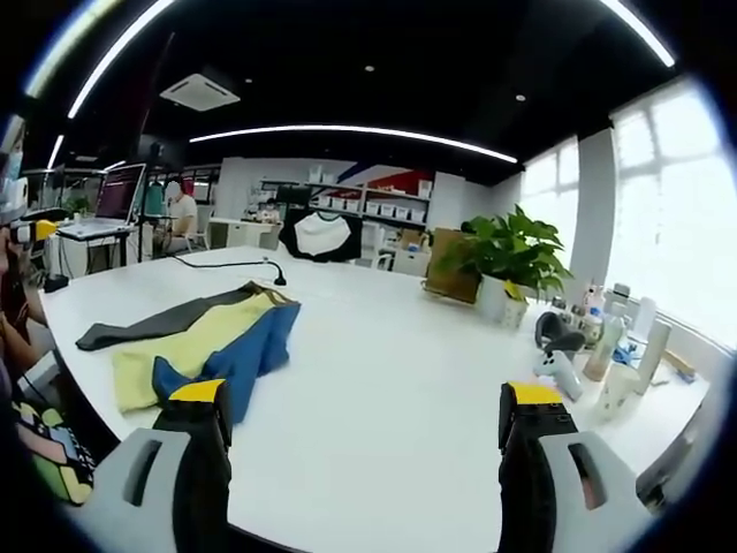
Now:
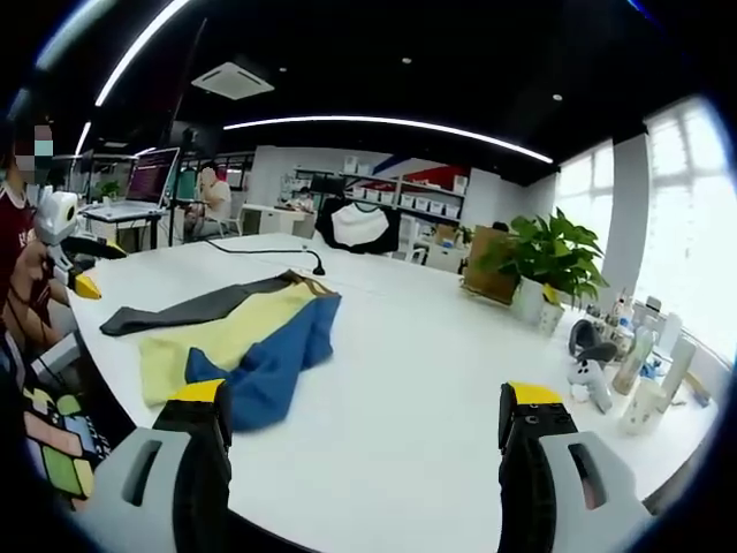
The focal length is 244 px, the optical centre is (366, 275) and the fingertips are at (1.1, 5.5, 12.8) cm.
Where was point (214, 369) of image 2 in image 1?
[179, 377]
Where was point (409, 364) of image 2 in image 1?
[366, 366]
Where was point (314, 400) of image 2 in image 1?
[274, 404]
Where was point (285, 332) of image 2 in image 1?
[243, 340]
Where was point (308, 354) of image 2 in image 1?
[264, 360]
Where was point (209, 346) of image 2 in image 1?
[172, 356]
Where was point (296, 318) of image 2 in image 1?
[254, 327]
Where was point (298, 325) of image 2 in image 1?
[256, 333]
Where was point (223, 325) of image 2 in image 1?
[186, 336]
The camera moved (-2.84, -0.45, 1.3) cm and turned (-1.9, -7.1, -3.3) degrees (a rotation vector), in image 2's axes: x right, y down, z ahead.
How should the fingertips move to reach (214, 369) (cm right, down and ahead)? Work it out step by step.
Match in image 1: (179, 377)
Lens distortion: too large to triangulate
Depth ~ 19.8 cm
Right of the camera ~ -15.4 cm
Down from the camera ~ 9.5 cm
Offset = (right, down, depth) - fingertips = (-15.4, 9.5, 19.8) - (1.1, 5.5, 12.8) = (-16.5, 4.0, 7.0) cm
If I closed now, would that point be between the fingertips? no
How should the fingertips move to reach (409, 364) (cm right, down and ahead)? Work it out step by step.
Match in image 1: (366, 366)
Lens distortion: too large to triangulate
Depth ~ 33.9 cm
Right of the camera ~ 6.4 cm
Down from the camera ~ 13.1 cm
Offset = (right, down, depth) - fingertips = (6.4, 13.1, 33.9) - (1.1, 5.5, 12.8) = (5.3, 7.6, 21.1) cm
If I closed now, would that point be between the fingertips? no
